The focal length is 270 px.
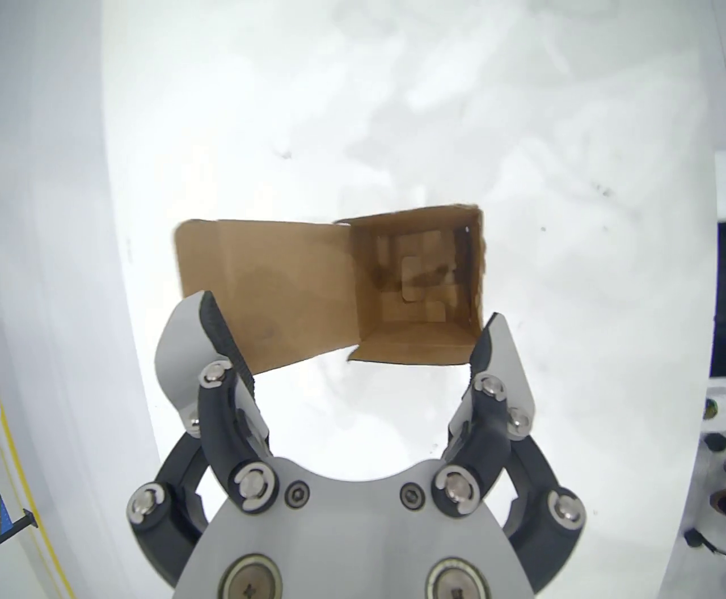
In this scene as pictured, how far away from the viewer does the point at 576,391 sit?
22.8 cm

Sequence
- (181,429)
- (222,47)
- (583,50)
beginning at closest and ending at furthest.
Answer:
(583,50) < (222,47) < (181,429)

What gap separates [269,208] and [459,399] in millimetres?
260

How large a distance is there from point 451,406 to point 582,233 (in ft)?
0.606

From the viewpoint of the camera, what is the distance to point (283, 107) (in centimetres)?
25.2

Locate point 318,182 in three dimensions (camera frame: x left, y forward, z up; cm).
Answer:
(3.3, 25.5, 11.7)

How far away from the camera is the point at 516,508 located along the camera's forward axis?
2.88 inches

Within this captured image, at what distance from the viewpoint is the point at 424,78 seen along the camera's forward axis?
22.3 cm

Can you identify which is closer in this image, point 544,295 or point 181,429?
point 544,295

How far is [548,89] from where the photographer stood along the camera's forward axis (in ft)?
0.670

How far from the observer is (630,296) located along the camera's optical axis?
8.30 inches

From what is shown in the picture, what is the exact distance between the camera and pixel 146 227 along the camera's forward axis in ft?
0.998

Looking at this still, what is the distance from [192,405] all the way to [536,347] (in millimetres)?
257

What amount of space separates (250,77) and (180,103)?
0.287 ft

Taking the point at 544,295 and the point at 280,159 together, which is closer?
the point at 544,295

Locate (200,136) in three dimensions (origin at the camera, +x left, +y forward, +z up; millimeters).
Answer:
(160, 275, 178)

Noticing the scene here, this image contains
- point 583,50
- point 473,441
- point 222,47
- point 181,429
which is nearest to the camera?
point 473,441

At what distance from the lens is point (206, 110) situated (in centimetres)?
27.0

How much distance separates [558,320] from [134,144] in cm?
47.5

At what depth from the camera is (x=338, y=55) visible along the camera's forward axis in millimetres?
236

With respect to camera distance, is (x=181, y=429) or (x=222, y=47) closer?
(x=222, y=47)

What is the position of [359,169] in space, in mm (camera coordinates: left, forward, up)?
(-6, 245, 124)
